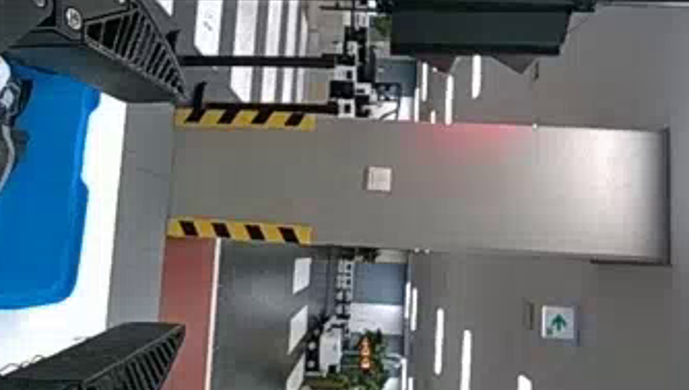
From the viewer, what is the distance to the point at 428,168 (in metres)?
2.352

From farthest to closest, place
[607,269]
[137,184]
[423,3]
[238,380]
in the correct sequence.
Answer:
[238,380], [607,269], [137,184], [423,3]

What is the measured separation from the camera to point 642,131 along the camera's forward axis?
99.71 inches

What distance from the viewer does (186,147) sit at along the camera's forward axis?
2.409 m

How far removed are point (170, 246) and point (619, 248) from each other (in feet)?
8.642

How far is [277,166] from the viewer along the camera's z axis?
238.3 centimetres

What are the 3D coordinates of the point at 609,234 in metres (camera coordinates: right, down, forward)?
(1.352, 0.201, 2.261)

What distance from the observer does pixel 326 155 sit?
238.2 cm

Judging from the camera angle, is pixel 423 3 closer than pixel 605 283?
Yes

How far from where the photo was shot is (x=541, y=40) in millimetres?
1779

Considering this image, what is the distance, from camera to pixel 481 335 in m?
5.089

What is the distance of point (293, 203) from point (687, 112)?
2.006 metres

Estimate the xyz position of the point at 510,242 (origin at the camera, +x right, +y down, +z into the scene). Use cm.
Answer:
(85.1, 24.4, 228.0)

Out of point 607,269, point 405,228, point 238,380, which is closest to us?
point 405,228

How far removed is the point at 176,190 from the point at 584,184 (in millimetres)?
2138

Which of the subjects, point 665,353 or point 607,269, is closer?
point 665,353

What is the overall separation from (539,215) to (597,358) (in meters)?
1.228

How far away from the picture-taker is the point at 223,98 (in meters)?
3.104

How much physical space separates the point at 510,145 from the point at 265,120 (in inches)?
51.39

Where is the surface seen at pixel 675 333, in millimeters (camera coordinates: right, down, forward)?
(1623, 679, 2148)

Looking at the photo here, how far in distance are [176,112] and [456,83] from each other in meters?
5.024

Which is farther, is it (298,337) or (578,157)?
(298,337)

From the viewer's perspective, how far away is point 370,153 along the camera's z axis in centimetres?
237.5
